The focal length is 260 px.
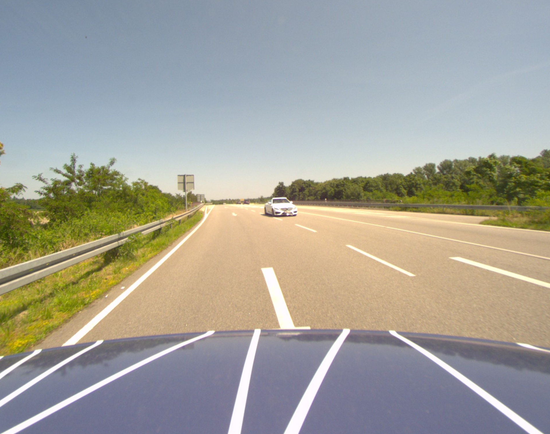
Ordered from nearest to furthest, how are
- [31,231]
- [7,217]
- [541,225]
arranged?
[7,217] → [31,231] → [541,225]

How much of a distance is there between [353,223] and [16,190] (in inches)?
573

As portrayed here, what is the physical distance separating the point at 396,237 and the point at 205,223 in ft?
39.1

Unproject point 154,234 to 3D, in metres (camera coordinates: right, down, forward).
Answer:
(-4.80, 0.70, 10.14)

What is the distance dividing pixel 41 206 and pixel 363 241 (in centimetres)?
1909

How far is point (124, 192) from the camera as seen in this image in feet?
67.3

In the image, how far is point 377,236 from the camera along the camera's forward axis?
33.6 ft

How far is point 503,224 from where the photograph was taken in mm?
11788

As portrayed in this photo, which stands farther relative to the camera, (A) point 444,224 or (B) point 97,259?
(A) point 444,224

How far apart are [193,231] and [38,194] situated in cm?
1158

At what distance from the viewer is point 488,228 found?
11733 millimetres

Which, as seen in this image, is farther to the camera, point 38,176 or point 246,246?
point 38,176

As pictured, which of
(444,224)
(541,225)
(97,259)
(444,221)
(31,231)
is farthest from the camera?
(444,221)

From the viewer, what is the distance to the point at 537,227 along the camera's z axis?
10449 millimetres

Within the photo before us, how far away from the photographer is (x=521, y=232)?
10415mm

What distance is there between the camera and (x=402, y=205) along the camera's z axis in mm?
27815

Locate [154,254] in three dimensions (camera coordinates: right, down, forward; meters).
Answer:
(-3.71, 1.14, 7.89)

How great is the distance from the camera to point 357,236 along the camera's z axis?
10013mm

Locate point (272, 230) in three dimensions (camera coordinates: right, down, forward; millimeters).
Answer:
(-188, 605, 12478)

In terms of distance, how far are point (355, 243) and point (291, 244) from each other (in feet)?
6.90

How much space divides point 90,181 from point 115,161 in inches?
113

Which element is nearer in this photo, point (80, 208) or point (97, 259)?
point (97, 259)

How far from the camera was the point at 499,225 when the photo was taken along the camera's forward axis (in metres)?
11.7
